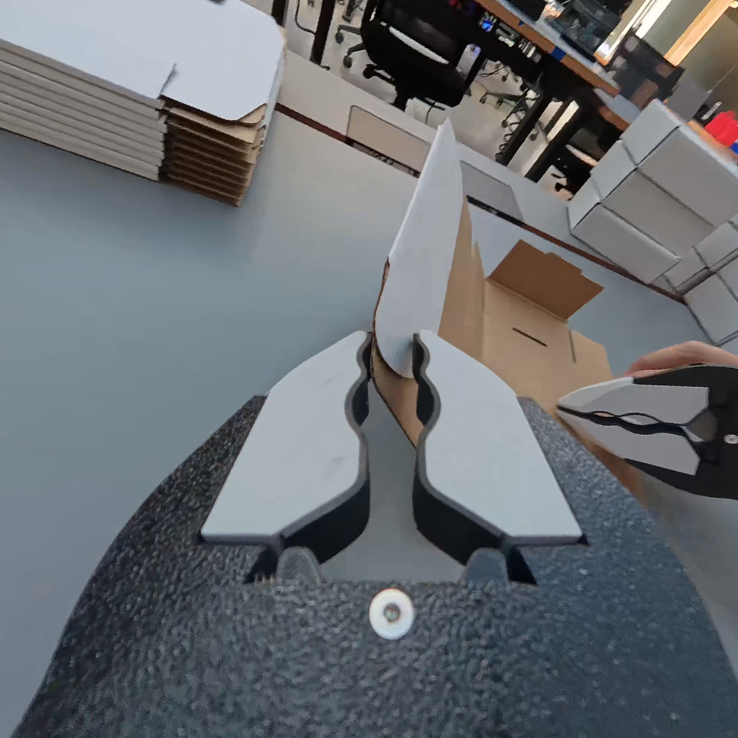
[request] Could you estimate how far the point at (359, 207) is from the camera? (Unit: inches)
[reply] approx. 13.3 inches
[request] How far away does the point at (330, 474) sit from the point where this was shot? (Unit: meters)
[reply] approx. 0.074 meters
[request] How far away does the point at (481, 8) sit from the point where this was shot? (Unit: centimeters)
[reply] approx. 128.6 centimeters
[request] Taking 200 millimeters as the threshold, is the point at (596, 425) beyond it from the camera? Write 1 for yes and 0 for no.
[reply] 1
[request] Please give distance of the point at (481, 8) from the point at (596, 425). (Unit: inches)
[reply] approx. 67.9 inches
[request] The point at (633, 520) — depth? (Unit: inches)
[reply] approx. 2.4 inches
